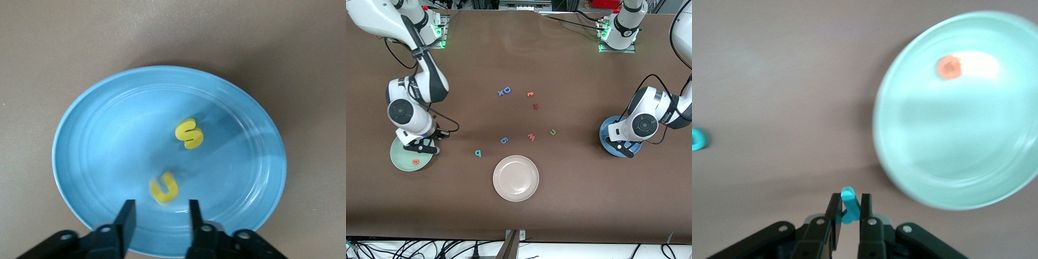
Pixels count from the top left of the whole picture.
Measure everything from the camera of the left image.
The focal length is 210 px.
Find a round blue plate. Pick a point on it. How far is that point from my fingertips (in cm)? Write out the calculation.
Where the fingertips would meet: at (161, 211), depth: about 16.4 cm
Round blue plate: at (97, 140), depth: about 18.2 cm
Ahead = object depth - fingertip depth = 18.2 - 16.4 = 1.8 cm
Right of the fingertips: about -5.7 cm
Down from the fingertips: about -5.5 cm
Distance = sqrt(ahead^2 + right^2 + down^2) = sqrt(1.8^2 + (-5.7)^2 + (-5.5)^2) = 8.1 cm
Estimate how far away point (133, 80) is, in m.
0.150
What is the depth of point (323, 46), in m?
0.152
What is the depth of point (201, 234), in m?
0.110
